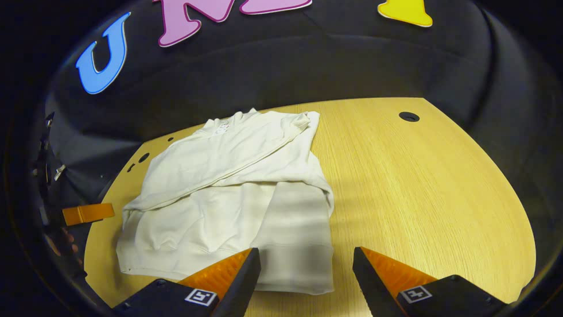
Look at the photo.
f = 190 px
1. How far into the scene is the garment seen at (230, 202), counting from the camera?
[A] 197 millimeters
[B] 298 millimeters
[B]
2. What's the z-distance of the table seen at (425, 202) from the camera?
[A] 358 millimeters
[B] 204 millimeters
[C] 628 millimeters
[B]
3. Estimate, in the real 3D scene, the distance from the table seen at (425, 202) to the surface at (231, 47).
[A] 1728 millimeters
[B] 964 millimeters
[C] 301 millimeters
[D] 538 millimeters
[D]
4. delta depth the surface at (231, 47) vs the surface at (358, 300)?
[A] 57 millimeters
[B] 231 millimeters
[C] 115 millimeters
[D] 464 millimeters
[B]
